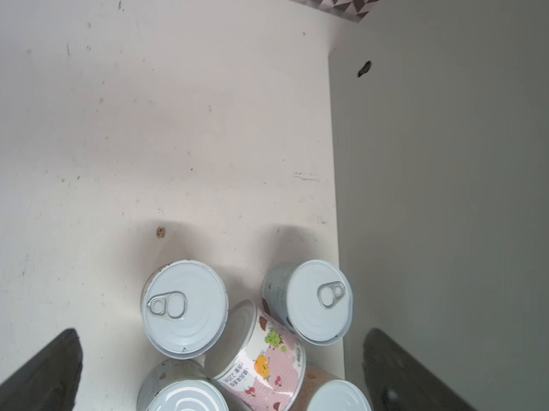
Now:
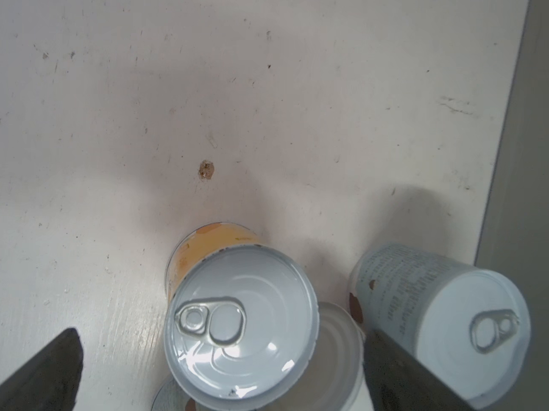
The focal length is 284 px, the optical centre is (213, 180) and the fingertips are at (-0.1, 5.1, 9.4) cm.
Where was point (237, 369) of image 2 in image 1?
[186, 334]
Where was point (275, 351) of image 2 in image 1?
[206, 320]
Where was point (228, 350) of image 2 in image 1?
[179, 322]
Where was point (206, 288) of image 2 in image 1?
[163, 288]
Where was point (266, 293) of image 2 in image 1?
[196, 286]
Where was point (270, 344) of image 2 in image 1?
[203, 316]
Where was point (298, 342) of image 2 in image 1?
[219, 313]
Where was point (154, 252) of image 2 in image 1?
[132, 288]
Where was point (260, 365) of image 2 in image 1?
[199, 330]
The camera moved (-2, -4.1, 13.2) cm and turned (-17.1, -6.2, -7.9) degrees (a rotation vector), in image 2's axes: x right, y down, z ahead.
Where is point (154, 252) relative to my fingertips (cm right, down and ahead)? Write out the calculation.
Same point in image 1: (132, 288)
Lens distortion: small, but non-square pixels can throw off triangulation
Depth by eye ≈ 18.3 cm
Right of the camera ≈ -3.9 cm
Down from the camera ≈ 4.4 cm
From the fingertips = (right, down, depth) − fingertips = (-3.9, 4.4, 18.3) − (-0.1, 5.1, 9.4) = (-3.8, -0.7, 8.9) cm
Between the fingers? no
